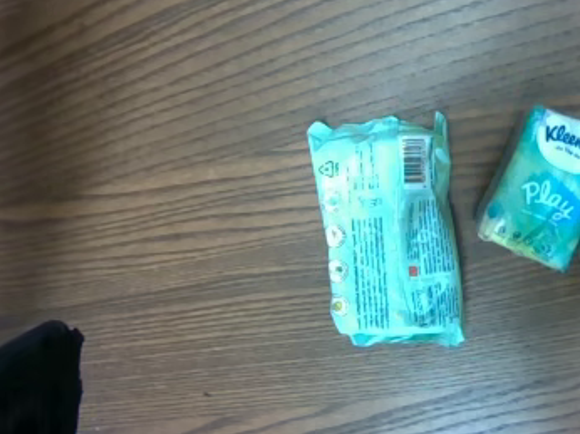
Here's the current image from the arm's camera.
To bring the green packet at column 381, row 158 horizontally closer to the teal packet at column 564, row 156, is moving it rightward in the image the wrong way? no
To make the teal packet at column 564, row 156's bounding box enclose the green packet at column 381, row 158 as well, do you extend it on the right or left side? left
